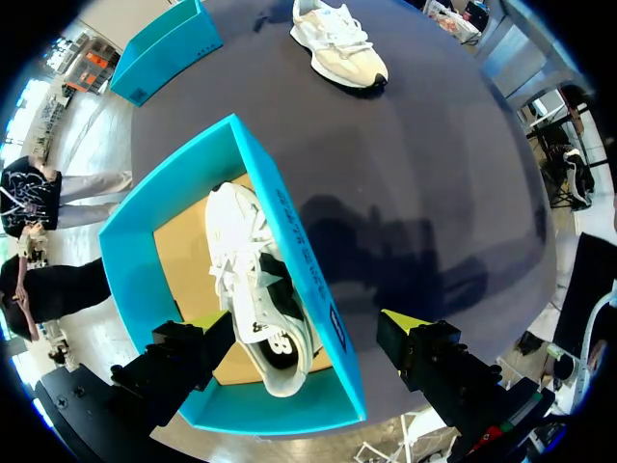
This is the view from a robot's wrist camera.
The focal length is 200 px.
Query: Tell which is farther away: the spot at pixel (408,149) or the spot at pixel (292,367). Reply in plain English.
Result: The spot at pixel (408,149) lies farther out.
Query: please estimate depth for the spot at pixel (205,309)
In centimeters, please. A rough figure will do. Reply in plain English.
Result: Around 32 centimetres.
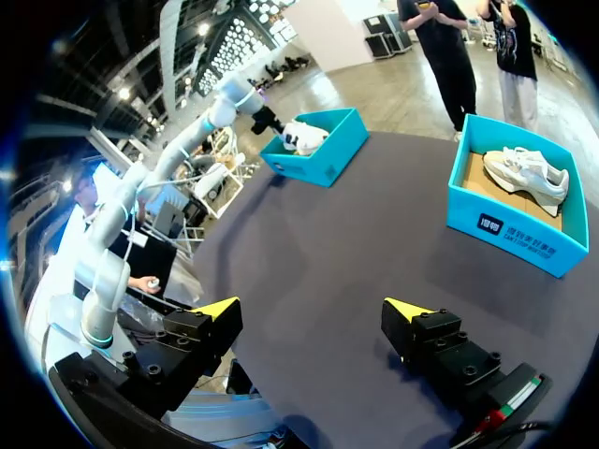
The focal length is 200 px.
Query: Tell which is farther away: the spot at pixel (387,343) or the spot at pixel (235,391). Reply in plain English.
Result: The spot at pixel (235,391) lies farther out.
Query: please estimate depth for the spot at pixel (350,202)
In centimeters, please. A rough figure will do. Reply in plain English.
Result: Around 59 centimetres.
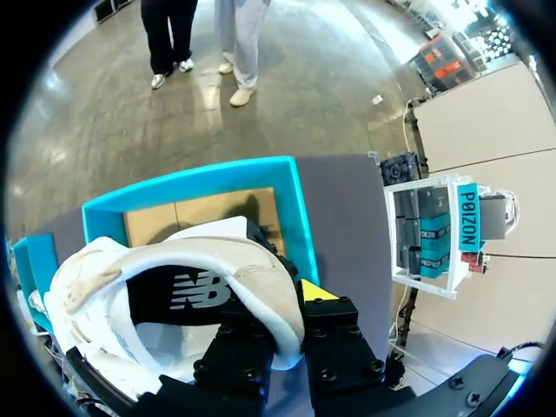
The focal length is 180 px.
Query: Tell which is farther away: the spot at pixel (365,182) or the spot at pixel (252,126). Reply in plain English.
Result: The spot at pixel (252,126) lies farther out.
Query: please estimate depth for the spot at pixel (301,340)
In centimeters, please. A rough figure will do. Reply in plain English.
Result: Around 7 centimetres.
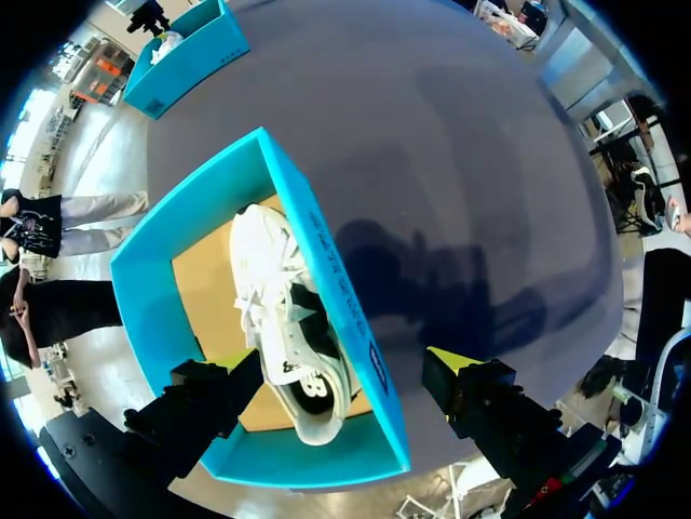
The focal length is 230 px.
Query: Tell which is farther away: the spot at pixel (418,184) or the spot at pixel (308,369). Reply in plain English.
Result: The spot at pixel (418,184) lies farther out.
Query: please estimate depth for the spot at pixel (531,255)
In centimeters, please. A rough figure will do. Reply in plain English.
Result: Around 27 centimetres.
